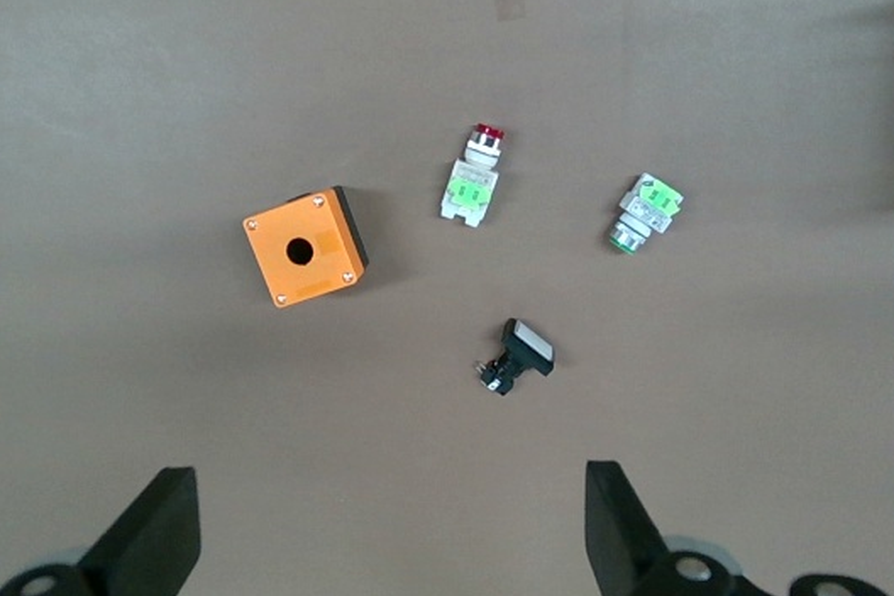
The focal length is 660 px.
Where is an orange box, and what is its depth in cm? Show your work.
Pixel: (305, 241)
Edges: (260, 264), (355, 230)
Span in pixels = √((355 − 260)² + (264 − 230)²) = 101 px
Actual span ≈ 8.1 cm
Distance from the camera = focal length × actual span / span in pixels = 660 × 8.1 / 101 = 52.9 cm
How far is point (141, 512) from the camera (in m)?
0.126
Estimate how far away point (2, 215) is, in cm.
59.0
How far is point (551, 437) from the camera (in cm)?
59.9
